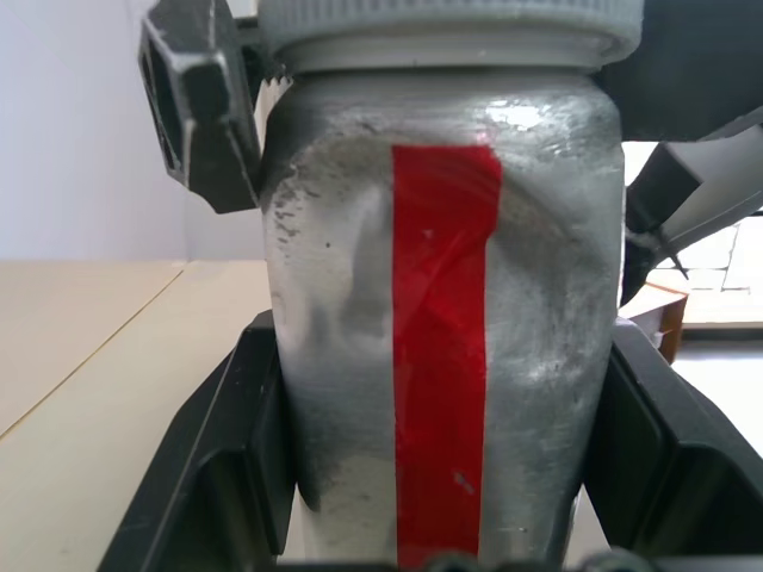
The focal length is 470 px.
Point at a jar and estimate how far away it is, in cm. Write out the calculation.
Location: (441, 323)
Opposite edges: (270, 283), (618, 283)
Size in pixels = 618 - 270 = 348 px
Real size ≈ 4.6 cm
Distance from the camera = focal length * real size / size in pixels = 470 * 4.6 / 348 = 6.2 cm
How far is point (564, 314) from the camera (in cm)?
5.9
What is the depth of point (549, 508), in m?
0.07
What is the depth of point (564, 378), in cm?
6.1
